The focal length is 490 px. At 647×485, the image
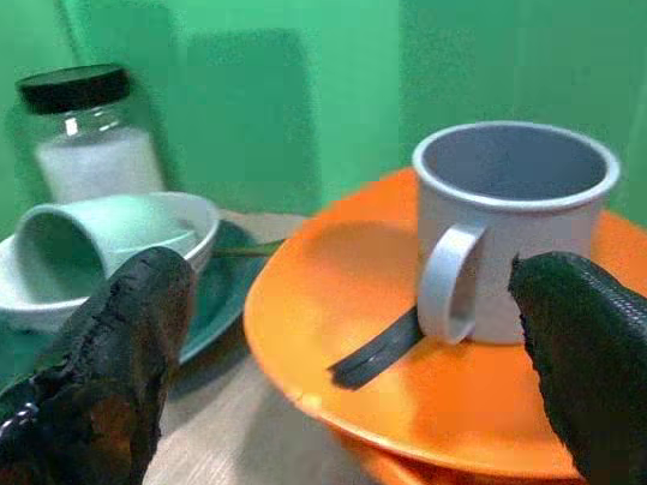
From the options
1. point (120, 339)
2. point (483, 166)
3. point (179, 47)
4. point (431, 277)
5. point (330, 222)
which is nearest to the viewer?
point (120, 339)

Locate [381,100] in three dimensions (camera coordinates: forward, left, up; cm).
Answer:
(36.0, -4.3, 10.6)

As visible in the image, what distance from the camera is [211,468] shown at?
0.22 metres

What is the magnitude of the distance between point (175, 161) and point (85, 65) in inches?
4.98

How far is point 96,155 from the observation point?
1.344ft

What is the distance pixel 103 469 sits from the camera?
65 millimetres

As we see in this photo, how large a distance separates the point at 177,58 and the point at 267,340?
320 millimetres

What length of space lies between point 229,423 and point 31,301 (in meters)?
0.14

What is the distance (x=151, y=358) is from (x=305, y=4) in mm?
335

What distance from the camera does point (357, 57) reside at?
353 mm

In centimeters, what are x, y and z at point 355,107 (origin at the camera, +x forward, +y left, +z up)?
(37.2, -2.5, 10.4)

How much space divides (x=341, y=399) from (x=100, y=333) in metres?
0.13

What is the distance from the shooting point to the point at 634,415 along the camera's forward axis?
6.6 centimetres

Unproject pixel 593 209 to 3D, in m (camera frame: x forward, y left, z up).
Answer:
(0.168, -0.094, 0.011)

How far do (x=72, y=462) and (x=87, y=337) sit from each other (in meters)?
0.02

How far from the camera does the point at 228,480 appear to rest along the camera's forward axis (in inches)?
8.57

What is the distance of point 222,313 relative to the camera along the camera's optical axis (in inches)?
11.13

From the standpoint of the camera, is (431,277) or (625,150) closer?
(431,277)

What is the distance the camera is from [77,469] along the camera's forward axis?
61 millimetres

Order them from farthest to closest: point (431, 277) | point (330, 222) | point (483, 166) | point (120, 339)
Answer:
1. point (330, 222)
2. point (483, 166)
3. point (431, 277)
4. point (120, 339)

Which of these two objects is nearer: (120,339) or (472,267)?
(120,339)

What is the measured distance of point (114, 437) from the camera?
0.215ft
